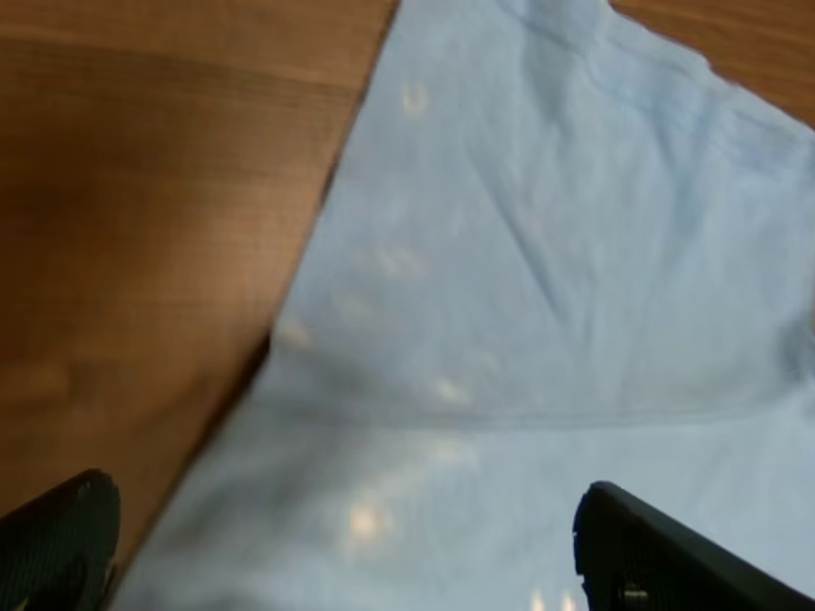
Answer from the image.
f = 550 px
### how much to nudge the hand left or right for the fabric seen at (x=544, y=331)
7.0 centimeters right

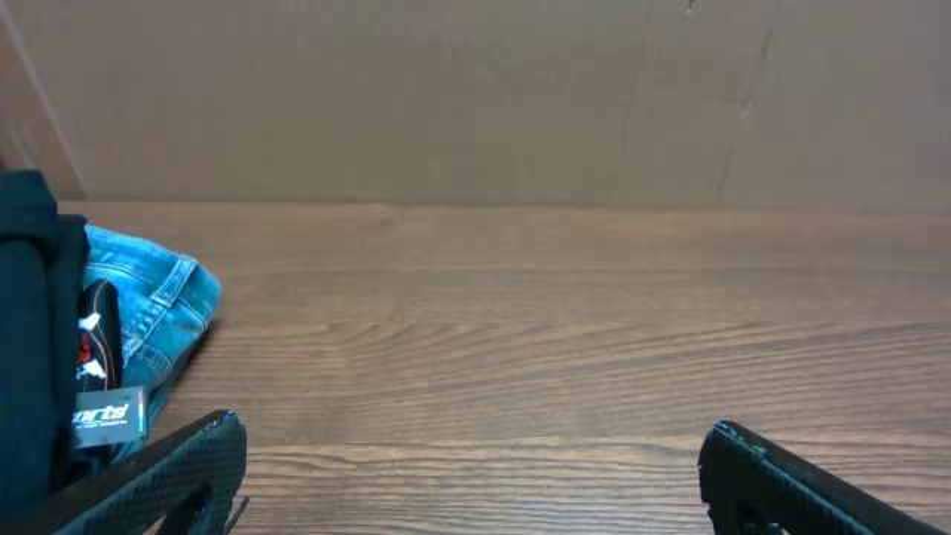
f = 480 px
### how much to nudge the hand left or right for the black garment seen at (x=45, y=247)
22.9 centimeters left

